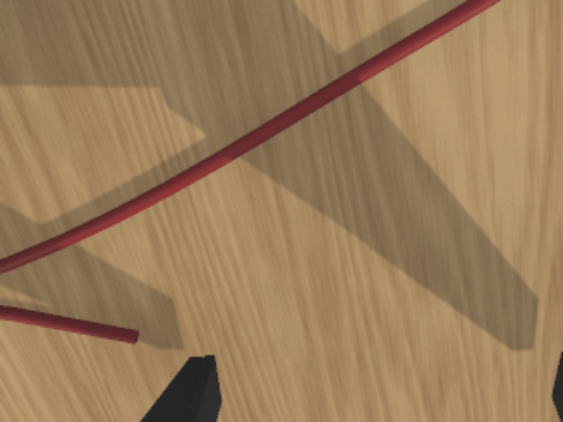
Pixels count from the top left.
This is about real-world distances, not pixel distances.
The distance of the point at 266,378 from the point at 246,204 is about 50 mm.
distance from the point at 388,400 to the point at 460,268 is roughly 44 mm
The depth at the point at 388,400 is 151 mm.
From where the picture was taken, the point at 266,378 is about 151 mm away.
